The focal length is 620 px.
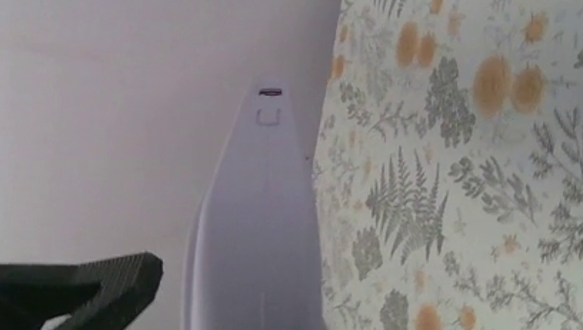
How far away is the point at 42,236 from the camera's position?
0.808 meters

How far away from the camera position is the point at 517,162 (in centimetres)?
39.8

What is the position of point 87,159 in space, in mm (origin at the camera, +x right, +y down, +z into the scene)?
(-268, -8, 791)

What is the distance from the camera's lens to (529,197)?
38.5 centimetres

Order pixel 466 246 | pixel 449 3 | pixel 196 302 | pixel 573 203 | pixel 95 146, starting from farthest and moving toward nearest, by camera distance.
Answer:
pixel 95 146, pixel 449 3, pixel 466 246, pixel 573 203, pixel 196 302

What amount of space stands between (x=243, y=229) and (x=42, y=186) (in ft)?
2.581

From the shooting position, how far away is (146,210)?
83.4cm

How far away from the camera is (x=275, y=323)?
6.6 cm

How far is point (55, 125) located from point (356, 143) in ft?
1.266

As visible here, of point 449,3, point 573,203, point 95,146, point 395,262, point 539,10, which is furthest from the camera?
point 95,146

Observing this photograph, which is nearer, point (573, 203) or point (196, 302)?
point (196, 302)

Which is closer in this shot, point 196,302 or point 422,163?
point 196,302

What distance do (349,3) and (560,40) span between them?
15.10 inches

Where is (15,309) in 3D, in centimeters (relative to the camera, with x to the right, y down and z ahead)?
(-8.5, 4.5, 18.4)

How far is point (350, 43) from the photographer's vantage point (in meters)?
0.706

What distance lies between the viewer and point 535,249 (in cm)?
37.6

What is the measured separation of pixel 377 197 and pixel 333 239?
0.411 ft

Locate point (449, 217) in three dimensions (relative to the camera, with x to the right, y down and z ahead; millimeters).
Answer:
(118, 40, 473)

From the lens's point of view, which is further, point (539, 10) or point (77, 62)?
point (77, 62)

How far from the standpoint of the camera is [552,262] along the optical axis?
1.184ft

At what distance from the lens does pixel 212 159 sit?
0.834m

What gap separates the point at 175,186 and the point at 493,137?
505mm

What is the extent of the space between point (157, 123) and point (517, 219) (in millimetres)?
523
